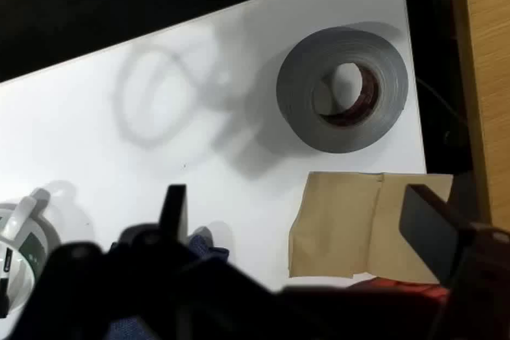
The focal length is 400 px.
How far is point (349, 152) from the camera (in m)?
0.51
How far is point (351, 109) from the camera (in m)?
0.53
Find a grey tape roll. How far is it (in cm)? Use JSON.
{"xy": [342, 136], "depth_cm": 49.7}
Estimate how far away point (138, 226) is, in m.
0.57
